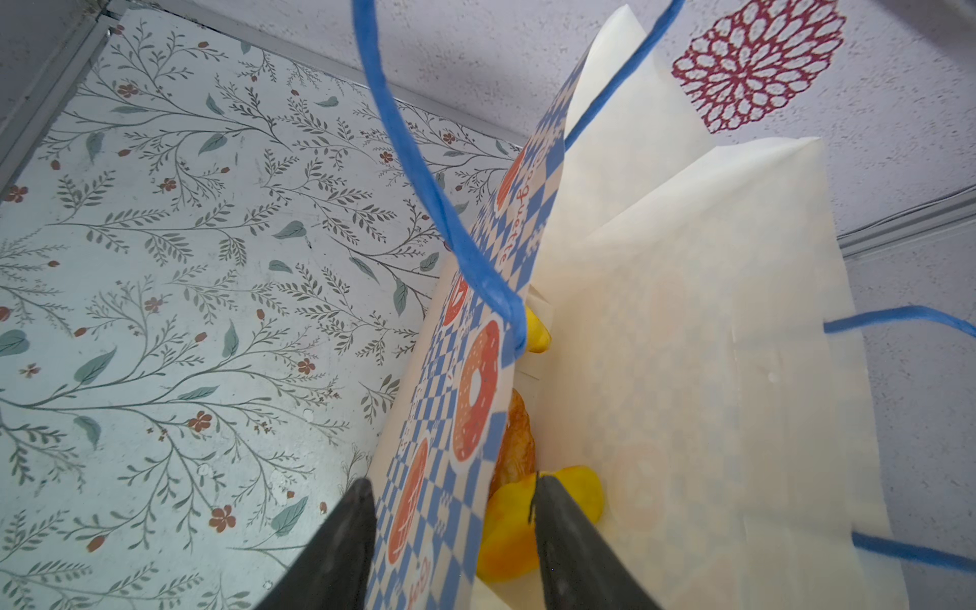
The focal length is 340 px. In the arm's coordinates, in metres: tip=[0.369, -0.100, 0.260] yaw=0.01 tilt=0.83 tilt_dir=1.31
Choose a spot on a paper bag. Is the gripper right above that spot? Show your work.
Paper bag: at (733, 517)
Going straight down, the gripper lands at: (456, 499)
Gap right in the picture ≈ 0.150 m
Gap up in the picture ≈ -0.020 m
Picture right, in the arm's axes = (cos(yaw), sin(yaw)) = (cos(0.01), sin(0.01)) = (1.000, 0.010)
Picture up, in the arm's axes = (-sin(yaw), cos(yaw)) = (-0.010, 1.000)
Move = gap right × picture right + gap up × picture up = 0.150 × (1.000, 0.010) + (-0.020) × (-0.010, 1.000) = (0.150, -0.018) m
Target = tip + move = (0.369, -0.100) + (0.150, -0.018) = (0.519, -0.118) m
Distance to move = √(0.150² + (-0.018)²) = 0.151 m
Lined up (within 0.02 m)? 0.151 ≥ 0.02, so no
